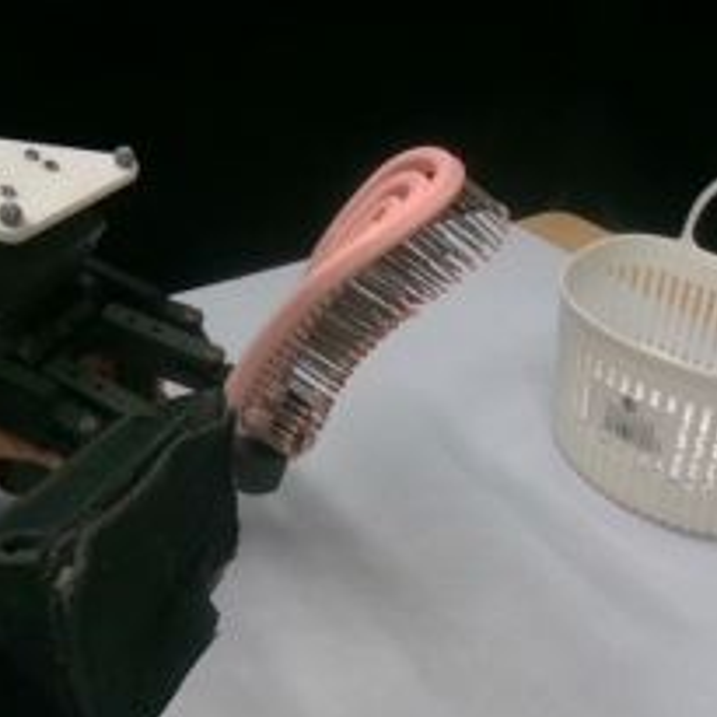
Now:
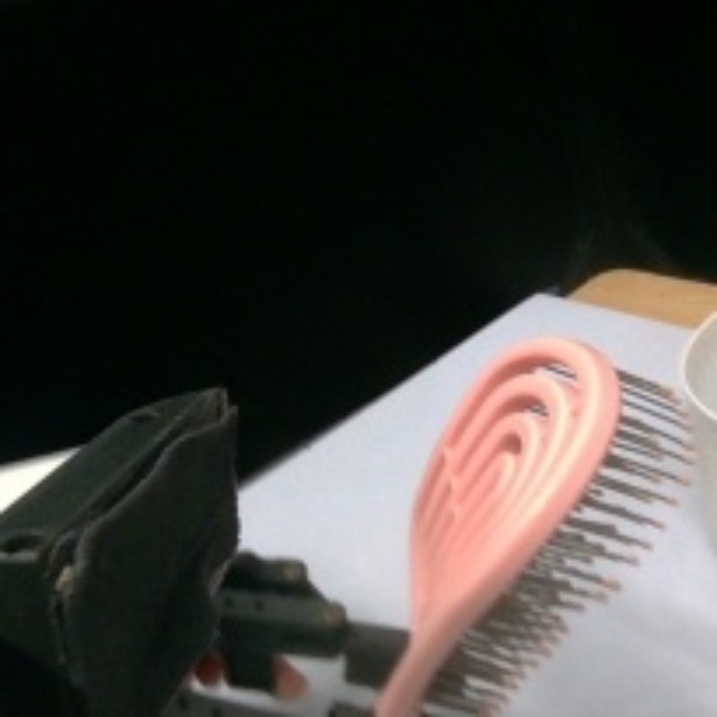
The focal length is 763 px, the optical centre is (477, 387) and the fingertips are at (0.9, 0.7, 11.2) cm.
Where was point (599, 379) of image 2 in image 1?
[445, 167]
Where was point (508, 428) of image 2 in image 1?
[384, 205]
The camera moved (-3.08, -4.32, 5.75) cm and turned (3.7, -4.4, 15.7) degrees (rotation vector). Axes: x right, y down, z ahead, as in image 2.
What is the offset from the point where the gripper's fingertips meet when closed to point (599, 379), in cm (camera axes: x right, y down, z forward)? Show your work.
Same point in image 1: (445, 167)
Lens distortion: small
With the camera's turn undone = (445, 167) rotated by (-3.7, 4.4, -15.7) degrees = (452, 228)
Disparity in y = 228 − 379 = -151 px
Pixels from centre = 228 − 387 = -159 px
Depth = (focal length × move down − pixels from centre × move ahead) ÷ disparity = (763 × (-4.32) − (-159) × 5.75) ÷ (-151) = (-3296.16 − (-914.25)) ÷ (-151) = -2381.91 ÷ (-151) = 15.8 cm
Right of the camera = (x − centre x) × depth ÷ focal length = (599 − 477) × 15.8 ÷ 763 = 2.5 cm
Down from the camera = (y − centre y) × depth ÷ focal length = (379 − 387) × 15.8 ÷ 763 = -0.2 cm
Offset = (right, down, depth) − fingertips = (2.5, -0.2, 15.8) − (0.9, 0.7, 11.2) = (1.6, -0.9, 4.6) cm
Between the fingers? no
